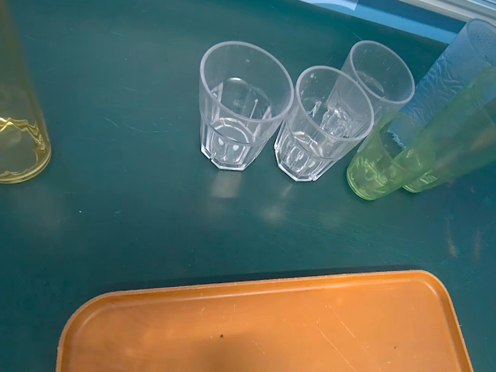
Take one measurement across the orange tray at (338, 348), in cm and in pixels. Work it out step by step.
Actual span ≈ 38.0 cm
Edges: (56, 367), (471, 367)
Apparent span = 471 − 56 = 415 px
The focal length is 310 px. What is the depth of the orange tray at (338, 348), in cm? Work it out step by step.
Depth = focal length × actual span / apparent span = 310 × 38.0 / 415 = 28.4 cm
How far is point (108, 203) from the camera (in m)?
0.272
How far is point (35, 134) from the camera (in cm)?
23.2
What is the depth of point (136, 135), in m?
0.305
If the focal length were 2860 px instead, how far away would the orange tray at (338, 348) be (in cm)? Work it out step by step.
Depth = focal length × actual span / apparent span = 2860 × 38.0 / 415 = 261.9 cm
